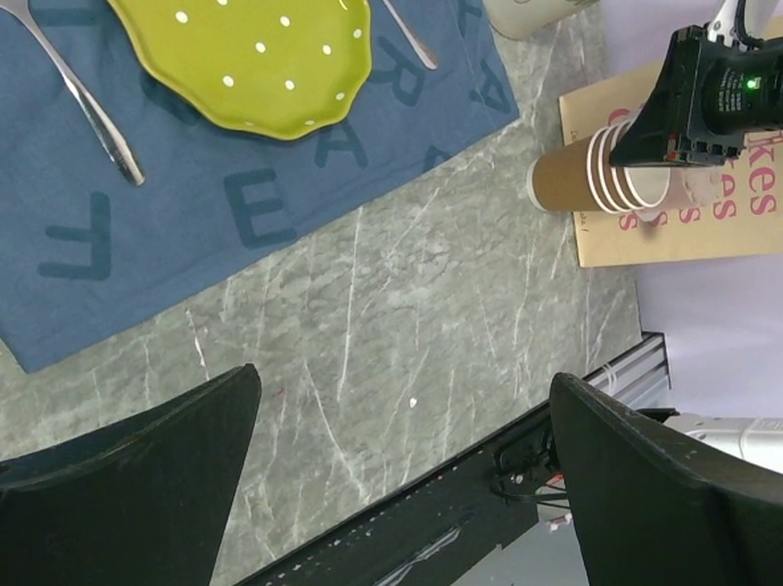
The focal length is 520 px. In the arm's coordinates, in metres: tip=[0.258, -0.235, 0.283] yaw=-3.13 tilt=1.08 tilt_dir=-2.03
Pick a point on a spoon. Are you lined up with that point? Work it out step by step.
Spoon: at (116, 146)
Where the gripper would land if it went straight down: (159, 348)
Offset right in the image ≈ -0.032 m
Offset up in the image ≈ 0.130 m
Image right, in the arm's axes = (cos(yaw), sin(yaw)) = (cos(-3.13), sin(-3.13)) = (-1.000, -0.012)
Image up, in the arm's axes = (-sin(yaw), cos(yaw)) = (0.012, -1.000)
Move = offset right · image right + offset up · image up = -0.032 · (-1.000, -0.012) + 0.130 · (0.012, -1.000) = (0.034, -0.130) m
Target = tip + move = (0.258, -0.235) + (0.034, -0.130) = (0.292, -0.365) m
Distance to move = √(0.034² + (-0.130)²) = 0.134 m
Lined up (within 0.02 m)? 0.134 ≥ 0.02, so no
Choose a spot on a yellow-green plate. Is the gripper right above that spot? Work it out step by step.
Yellow-green plate: at (272, 66)
Where the gripper would land if it went straight down: (159, 348)
Offset right in the image ≈ 0.067 m
Offset up in the image ≈ 0.212 m
Image right, in the arm's axes = (cos(yaw), sin(yaw)) = (cos(-3.13), sin(-3.13)) = (-1.000, -0.012)
Image up, in the arm's axes = (-sin(yaw), cos(yaw)) = (0.012, -1.000)
Move = offset right · image right + offset up · image up = 0.067 · (-1.000, -0.012) + 0.212 · (0.012, -1.000) = (-0.064, -0.213) m
Target = tip + move = (0.258, -0.235) + (-0.064, -0.213) = (0.194, -0.448) m
Distance to move = √((-0.064)² + (-0.213)²) = 0.222 m
Lined up (within 0.02 m)? 0.222 ≥ 0.02, so no
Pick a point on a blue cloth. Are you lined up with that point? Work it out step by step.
Blue cloth: at (101, 252)
Where the gripper would land if it went straight down: (159, 348)
Offset right in the image ≈ -0.038 m
Offset up in the image ≈ 0.061 m
Image right, in the arm's axes = (cos(yaw), sin(yaw)) = (cos(-3.13), sin(-3.13)) = (-1.000, -0.012)
Image up, in the arm's axes = (-sin(yaw), cos(yaw)) = (0.012, -1.000)
Move = offset right · image right + offset up · image up = -0.038 · (-1.000, -0.012) + 0.061 · (0.012, -1.000) = (0.039, -0.061) m
Target = tip + move = (0.258, -0.235) + (0.039, -0.061) = (0.297, -0.296) m
Distance to move = √(0.039² + (-0.061)²) = 0.072 m
Lined up (within 0.02 m)? 0.072 ≥ 0.02, so no
